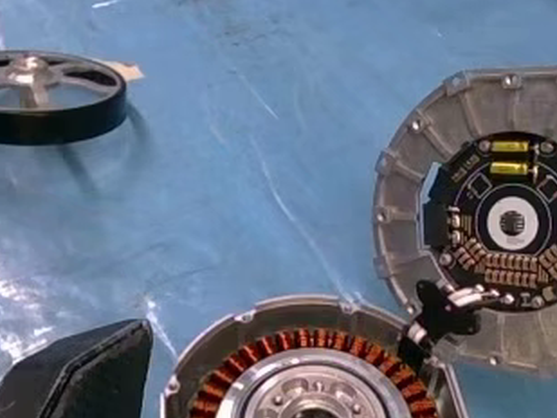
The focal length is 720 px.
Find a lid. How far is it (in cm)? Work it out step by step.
Position in the image: (525, 188)
Edges: (526, 69), (526, 370)
Size in the image = 370 - 69 = 301 px
Real size ≈ 9.1 cm
Distance = focal length · real size / size in the image = 720 · 9.1 / 301 = 21.8 cm
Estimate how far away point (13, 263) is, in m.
0.27
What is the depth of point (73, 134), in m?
0.30
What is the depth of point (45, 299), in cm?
26.3
